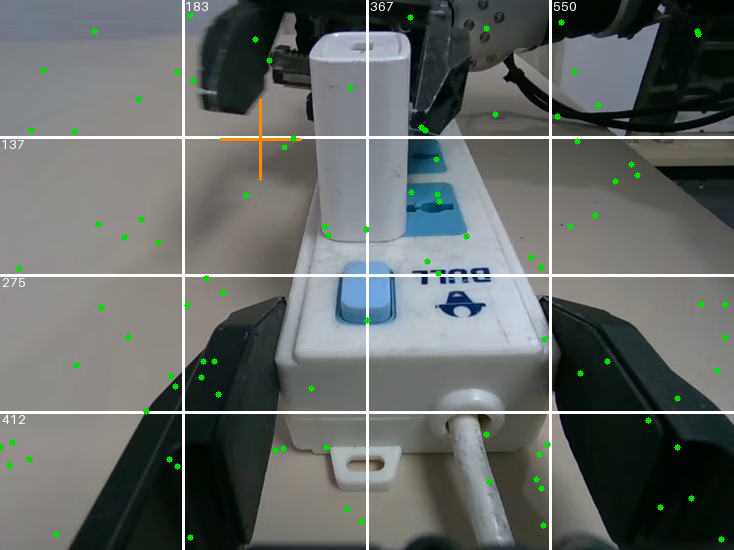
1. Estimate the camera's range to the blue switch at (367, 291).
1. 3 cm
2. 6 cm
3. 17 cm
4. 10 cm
4
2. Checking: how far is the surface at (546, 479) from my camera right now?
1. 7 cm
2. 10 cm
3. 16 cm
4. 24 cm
2
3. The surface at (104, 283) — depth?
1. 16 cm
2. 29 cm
1
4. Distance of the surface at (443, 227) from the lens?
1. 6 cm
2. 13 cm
2
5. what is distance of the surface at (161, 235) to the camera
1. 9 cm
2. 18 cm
2
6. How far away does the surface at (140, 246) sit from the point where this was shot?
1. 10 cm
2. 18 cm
2
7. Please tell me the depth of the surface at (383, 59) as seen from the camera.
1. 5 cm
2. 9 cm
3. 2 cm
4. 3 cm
2
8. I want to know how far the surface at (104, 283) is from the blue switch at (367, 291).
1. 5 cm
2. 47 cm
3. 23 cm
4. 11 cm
4
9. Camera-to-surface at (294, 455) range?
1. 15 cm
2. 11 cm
2
